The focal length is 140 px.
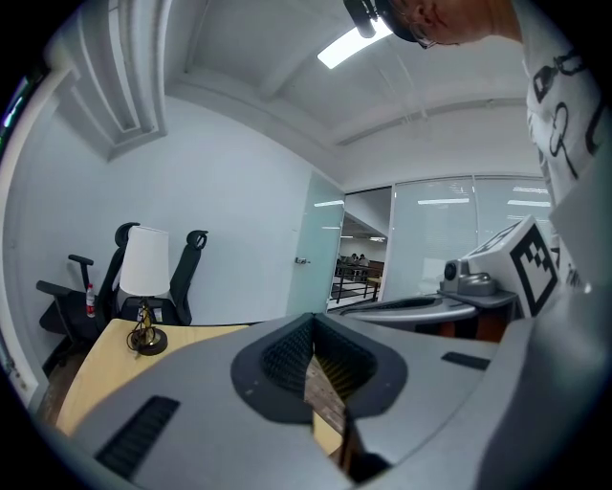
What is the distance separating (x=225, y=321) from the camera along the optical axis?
1.385 metres

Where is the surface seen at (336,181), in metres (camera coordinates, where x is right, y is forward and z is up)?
(0.478, 2.439, 1.138)

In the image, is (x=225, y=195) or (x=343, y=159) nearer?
(x=225, y=195)

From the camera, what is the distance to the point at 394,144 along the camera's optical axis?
6.026 ft

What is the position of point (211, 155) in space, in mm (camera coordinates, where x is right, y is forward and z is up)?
(-1000, 1178, 918)

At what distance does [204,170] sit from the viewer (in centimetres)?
115.5

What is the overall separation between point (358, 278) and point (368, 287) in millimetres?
664

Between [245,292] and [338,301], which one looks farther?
[338,301]

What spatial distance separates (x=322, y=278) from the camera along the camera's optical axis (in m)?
2.285

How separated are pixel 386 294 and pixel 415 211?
1.133 m

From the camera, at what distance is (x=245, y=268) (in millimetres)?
1518

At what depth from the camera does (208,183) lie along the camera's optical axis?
1.204 m

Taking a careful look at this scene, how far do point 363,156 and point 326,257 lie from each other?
1.901 m

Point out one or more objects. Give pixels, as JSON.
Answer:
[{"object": "table", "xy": [97, 368]}, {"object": "lamp", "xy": [146, 263]}]

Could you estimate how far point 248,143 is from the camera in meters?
1.400

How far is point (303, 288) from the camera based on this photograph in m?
2.057

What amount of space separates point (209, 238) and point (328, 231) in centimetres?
165.8

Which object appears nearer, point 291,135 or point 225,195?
point 225,195
